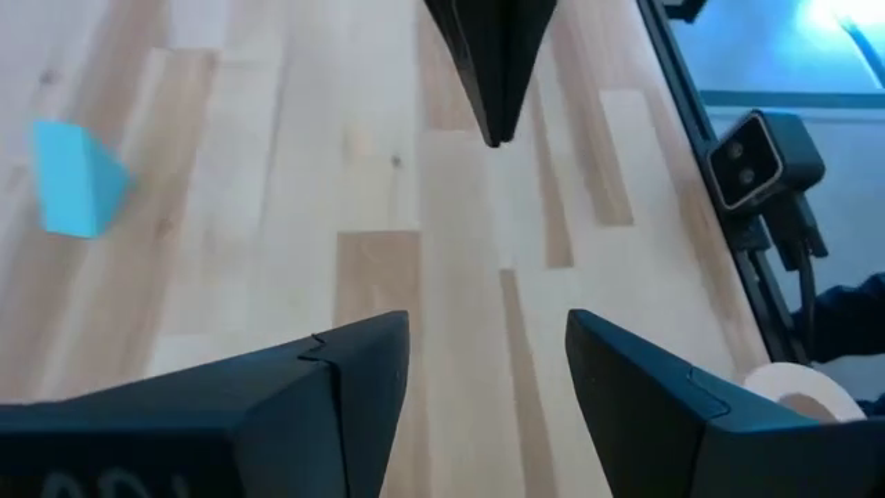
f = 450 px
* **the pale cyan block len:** 5.8 cm
